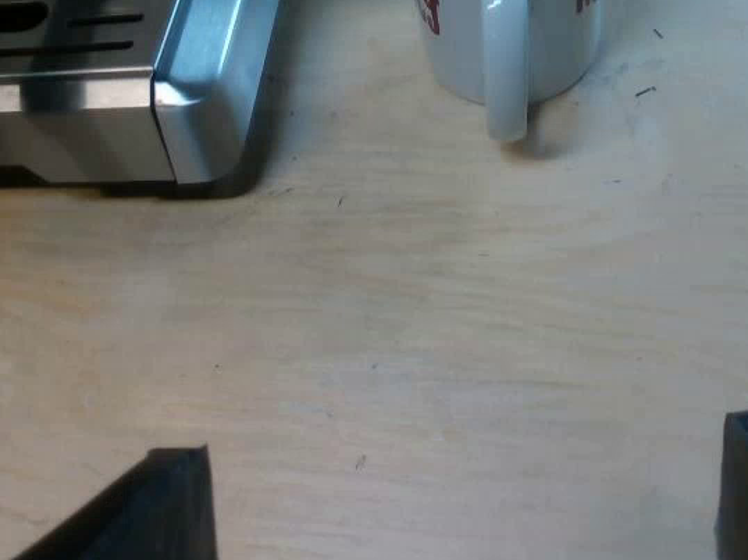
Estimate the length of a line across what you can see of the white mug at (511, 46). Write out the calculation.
Physical span ≈ 7.4 cm
Edges: (426, 46), (597, 46)
Span in pixels = 597 - 426 = 171 px
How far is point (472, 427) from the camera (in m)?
0.299
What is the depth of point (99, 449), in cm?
31.1
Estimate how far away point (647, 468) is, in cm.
28.3
